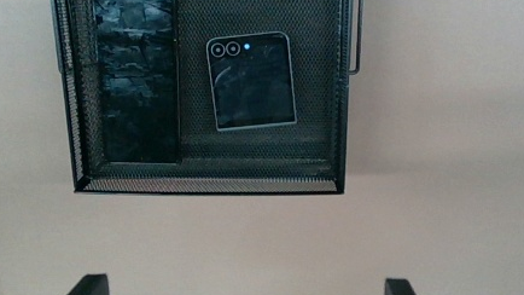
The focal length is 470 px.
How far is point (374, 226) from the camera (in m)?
0.593
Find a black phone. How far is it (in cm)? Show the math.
Pixel: (135, 19)
Edges: (100, 77), (176, 75)
Apparent size = √((176 - 100)² + (77 - 75)²) = 76 px
Real size ≈ 6.8 cm
Distance from the camera = focal length · real size / apparent size = 470 · 6.8 / 76 = 42.1 cm
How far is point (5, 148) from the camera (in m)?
0.569
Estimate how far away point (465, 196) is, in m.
0.583
